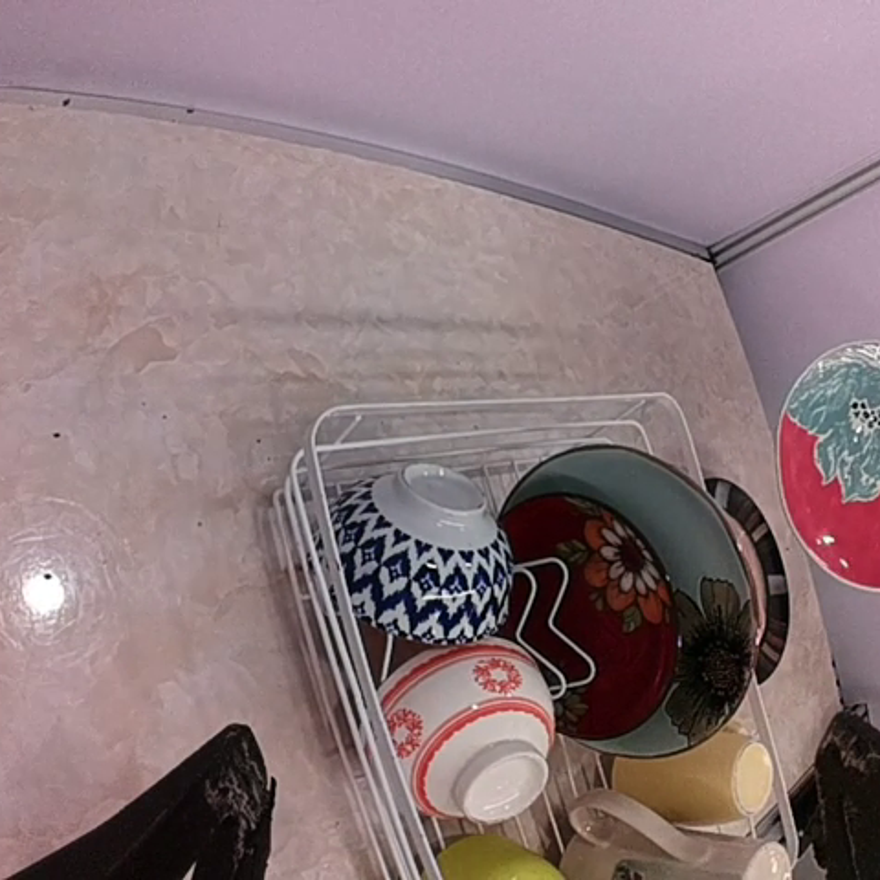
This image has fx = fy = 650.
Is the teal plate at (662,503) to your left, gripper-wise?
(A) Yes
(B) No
B

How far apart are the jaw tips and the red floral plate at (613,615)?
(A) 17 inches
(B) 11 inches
B

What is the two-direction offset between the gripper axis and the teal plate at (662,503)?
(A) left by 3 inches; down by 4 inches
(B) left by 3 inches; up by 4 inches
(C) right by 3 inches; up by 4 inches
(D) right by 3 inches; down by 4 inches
D

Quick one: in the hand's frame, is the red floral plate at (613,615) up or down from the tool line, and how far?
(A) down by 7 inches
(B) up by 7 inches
A

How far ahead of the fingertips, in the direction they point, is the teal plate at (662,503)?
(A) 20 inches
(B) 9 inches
B

